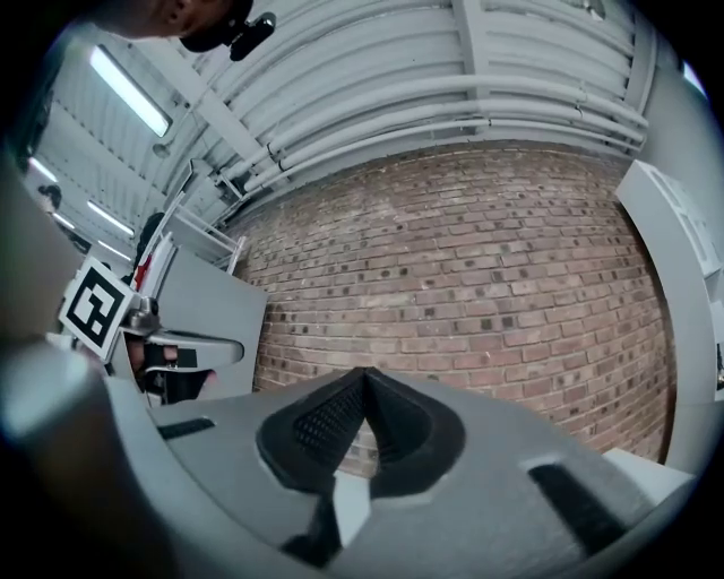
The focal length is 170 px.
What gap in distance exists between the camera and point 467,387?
45.8 centimetres

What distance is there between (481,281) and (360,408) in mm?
651

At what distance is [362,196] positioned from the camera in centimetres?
98.5

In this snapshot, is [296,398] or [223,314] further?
[223,314]

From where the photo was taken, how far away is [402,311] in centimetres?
63.8

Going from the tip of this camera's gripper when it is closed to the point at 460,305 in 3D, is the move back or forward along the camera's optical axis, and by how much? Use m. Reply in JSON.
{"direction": "forward", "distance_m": 0.462}

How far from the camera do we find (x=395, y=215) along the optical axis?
83.2cm

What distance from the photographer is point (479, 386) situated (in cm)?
44.6

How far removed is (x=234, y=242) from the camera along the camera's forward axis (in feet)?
3.73

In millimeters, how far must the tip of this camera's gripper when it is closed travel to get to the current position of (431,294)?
574

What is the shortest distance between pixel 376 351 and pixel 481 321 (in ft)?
1.29

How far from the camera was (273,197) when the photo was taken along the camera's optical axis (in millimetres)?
1501

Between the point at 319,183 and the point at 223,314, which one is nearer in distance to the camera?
the point at 223,314

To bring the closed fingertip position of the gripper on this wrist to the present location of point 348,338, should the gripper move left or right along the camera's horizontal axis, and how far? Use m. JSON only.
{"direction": "left", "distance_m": 0.064}

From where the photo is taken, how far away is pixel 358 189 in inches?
40.56

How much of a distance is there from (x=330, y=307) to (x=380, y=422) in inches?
27.27

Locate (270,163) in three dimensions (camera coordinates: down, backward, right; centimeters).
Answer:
(-100.3, -115.5, -80.6)

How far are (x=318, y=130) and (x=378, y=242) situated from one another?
0.95 m

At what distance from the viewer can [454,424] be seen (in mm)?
46

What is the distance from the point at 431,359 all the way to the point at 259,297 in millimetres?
816

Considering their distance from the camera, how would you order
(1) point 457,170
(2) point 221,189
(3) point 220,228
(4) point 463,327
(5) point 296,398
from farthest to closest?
(3) point 220,228 > (2) point 221,189 > (1) point 457,170 > (4) point 463,327 > (5) point 296,398

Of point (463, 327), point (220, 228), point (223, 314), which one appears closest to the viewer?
point (463, 327)

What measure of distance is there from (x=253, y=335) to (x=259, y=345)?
0.461 feet

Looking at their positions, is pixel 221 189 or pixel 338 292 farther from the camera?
pixel 221 189

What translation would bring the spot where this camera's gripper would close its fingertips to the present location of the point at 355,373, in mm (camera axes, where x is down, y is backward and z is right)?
(3, 9, 0)

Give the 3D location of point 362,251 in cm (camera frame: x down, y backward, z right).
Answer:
(-14.9, -81.3, -2.0)

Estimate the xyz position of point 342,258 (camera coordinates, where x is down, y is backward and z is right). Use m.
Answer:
(-0.121, -0.841, -0.122)
